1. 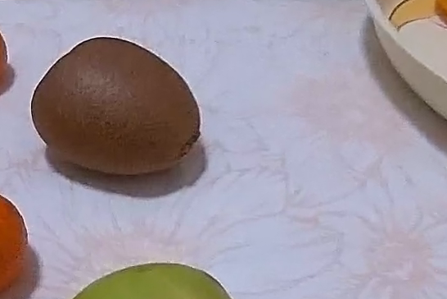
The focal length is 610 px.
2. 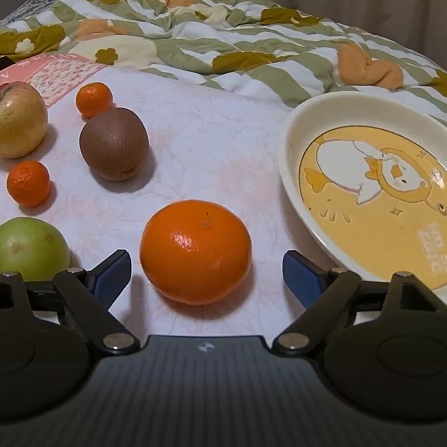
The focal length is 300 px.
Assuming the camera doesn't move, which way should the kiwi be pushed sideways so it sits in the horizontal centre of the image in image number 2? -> Right.
